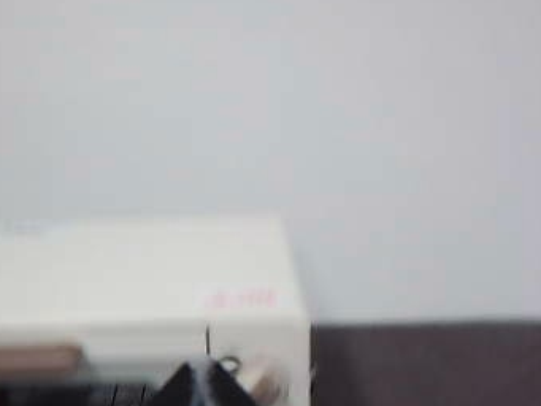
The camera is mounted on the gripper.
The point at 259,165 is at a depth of 81.3 cm.
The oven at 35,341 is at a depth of 43.6 cm.
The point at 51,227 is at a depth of 61.2 cm.
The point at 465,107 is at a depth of 81.9 cm.
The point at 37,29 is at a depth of 74.9 cm.
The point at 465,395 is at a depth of 73.0 cm.
